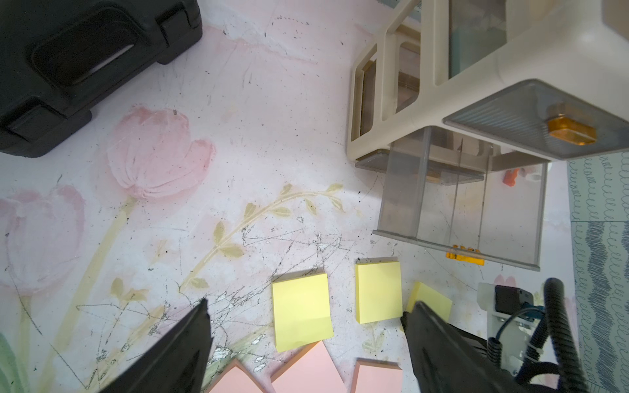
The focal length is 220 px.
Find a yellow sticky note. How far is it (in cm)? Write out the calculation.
Pixel: (300, 295)
Opposite edges: (274, 315), (329, 309)
Span in pixels = √((329 - 274)² + (315 - 309)²) = 55 px
Actual span ≈ 7.6 cm
Depth = focal length · actual span / span in pixels = 220 · 7.6 / 55 = 30.4 cm
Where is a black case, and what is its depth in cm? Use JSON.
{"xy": [60, 37], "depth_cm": 20.1}
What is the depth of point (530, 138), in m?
0.207
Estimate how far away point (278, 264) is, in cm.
29.8
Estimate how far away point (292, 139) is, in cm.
32.2
